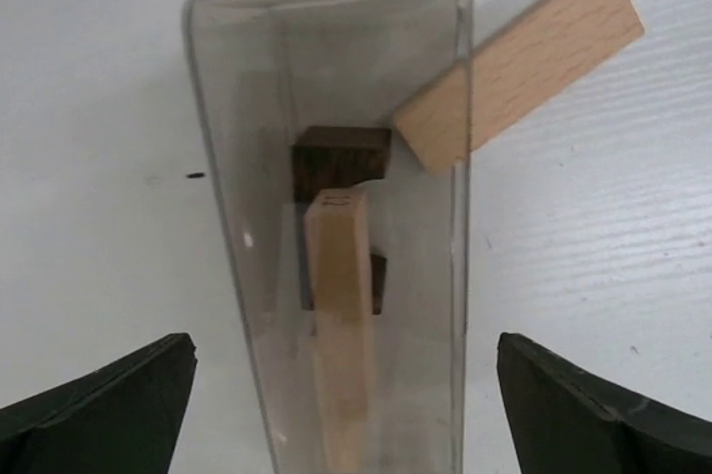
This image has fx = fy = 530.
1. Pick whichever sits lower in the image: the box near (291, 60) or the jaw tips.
The jaw tips
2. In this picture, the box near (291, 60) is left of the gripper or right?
left
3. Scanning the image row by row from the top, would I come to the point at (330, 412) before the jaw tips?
No
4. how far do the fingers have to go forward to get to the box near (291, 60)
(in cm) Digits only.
9.1
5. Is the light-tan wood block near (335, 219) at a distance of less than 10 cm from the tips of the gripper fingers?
Yes
